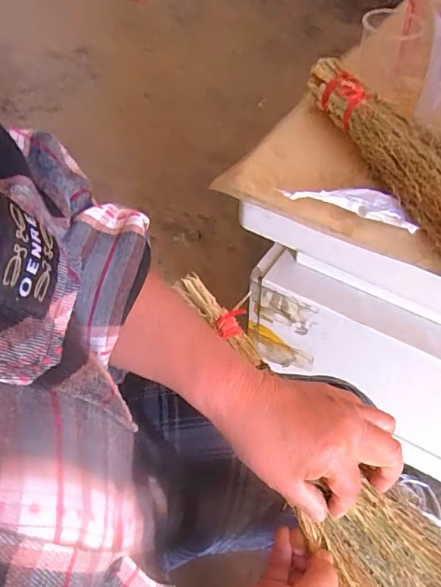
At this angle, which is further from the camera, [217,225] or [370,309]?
[217,225]

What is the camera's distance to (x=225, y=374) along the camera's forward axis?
0.284 meters

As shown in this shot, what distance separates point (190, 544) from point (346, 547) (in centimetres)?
14.5

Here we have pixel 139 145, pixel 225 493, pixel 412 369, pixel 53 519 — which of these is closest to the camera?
pixel 53 519

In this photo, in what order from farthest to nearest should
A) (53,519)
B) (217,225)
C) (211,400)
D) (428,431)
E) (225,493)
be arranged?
(217,225)
(428,431)
(225,493)
(211,400)
(53,519)

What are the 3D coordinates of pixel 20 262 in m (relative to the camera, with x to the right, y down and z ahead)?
(-0.076, -0.009, 0.186)

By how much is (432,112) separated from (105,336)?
0.367 metres

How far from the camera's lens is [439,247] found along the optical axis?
0.420 m

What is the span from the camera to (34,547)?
0.145m

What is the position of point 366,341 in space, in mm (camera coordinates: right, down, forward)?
(189, 67, 559)

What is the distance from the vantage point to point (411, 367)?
54.1 centimetres

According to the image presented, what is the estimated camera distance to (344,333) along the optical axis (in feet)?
1.879

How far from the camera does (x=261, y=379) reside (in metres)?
0.289

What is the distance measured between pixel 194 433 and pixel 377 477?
156 mm

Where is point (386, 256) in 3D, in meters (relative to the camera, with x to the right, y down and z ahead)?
(0.162, -0.030, 0.441)

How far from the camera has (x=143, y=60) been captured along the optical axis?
172.0 centimetres

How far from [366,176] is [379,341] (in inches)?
7.44

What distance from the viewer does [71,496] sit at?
0.164 metres

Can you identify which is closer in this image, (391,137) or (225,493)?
(225,493)

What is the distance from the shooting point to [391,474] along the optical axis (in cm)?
28.0

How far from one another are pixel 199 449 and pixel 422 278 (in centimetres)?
27.5

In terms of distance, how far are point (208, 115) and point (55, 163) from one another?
4.053ft

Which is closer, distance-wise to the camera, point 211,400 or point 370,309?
point 211,400
